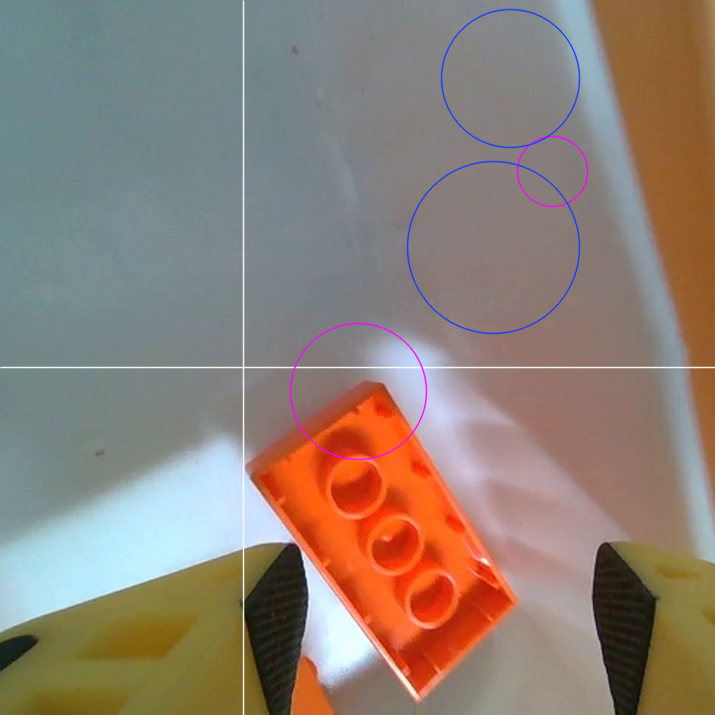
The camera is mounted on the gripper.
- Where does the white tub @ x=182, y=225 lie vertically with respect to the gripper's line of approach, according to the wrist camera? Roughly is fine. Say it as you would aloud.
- Five centimetres up.
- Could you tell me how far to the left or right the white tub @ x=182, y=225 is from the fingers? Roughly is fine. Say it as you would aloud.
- Five centimetres left.
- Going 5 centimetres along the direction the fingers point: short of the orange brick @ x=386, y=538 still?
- No.
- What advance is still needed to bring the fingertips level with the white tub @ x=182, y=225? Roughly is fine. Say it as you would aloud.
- Four centimetres.
